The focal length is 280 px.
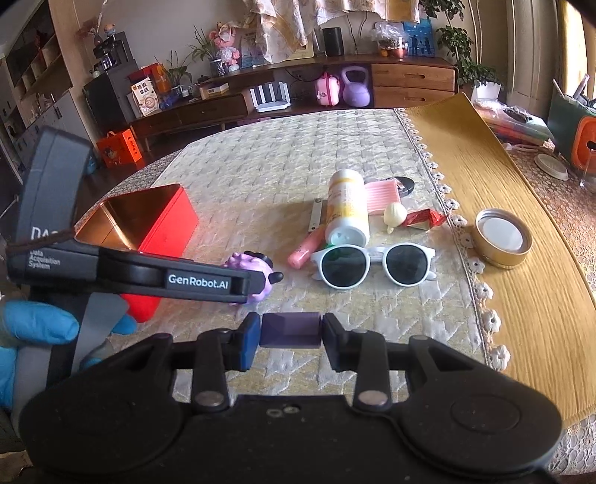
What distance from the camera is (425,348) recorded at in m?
0.079

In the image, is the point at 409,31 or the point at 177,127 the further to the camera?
the point at 177,127

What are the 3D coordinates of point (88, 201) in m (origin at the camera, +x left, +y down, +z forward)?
(1.648, -0.424, 1.778)

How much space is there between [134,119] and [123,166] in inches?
17.09

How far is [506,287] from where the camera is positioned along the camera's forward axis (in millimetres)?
218

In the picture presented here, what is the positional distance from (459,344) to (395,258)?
0.101 m

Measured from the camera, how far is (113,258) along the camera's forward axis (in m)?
0.113

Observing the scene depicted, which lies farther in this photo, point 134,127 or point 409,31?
point 134,127

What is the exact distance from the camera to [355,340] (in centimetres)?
9.6

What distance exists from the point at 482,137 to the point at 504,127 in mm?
79

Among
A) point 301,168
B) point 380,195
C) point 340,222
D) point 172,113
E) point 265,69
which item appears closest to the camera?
point 340,222

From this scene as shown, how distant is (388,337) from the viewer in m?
0.216

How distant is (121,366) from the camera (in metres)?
0.066

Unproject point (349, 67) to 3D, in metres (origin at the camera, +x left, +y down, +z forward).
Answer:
(-0.341, -1.115, 1.366)

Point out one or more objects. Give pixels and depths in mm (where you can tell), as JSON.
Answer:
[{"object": "toy", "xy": [247, 264]}, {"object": "small dark purple block", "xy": [291, 328], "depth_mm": 131}]

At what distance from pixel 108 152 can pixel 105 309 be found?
8.757 ft

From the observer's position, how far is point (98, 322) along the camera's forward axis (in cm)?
13.0

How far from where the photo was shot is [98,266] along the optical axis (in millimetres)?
111
